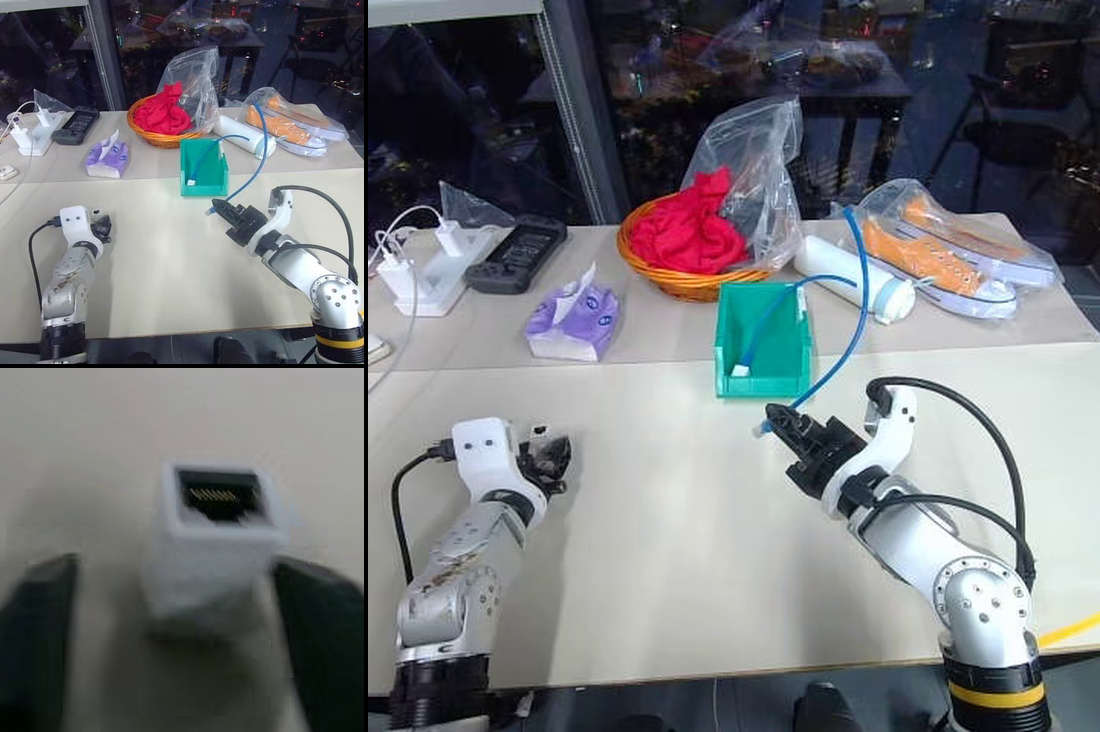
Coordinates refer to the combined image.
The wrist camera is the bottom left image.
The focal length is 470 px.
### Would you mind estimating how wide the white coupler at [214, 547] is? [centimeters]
It's about 2.4 centimeters across.

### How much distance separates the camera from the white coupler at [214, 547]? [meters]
The camera is 0.086 meters from the white coupler at [214, 547].

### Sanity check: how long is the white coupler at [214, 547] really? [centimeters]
close to 3.5 centimeters

